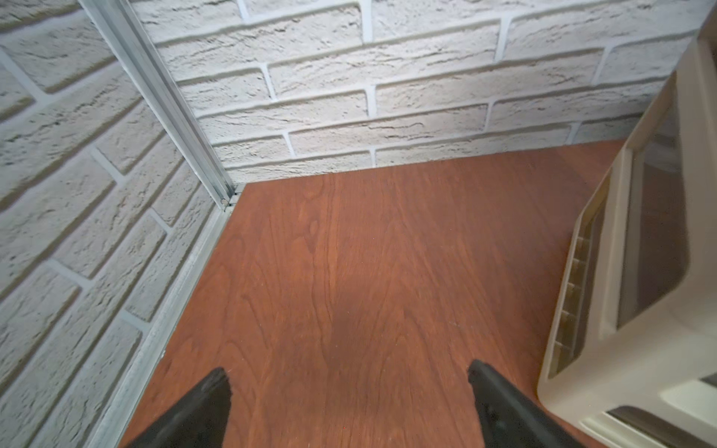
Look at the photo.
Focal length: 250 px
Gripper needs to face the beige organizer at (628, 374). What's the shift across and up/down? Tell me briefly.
That's 13.2 centimeters to the right and 2.3 centimeters down.
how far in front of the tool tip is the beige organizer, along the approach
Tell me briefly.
1.6 centimeters along the approach axis.
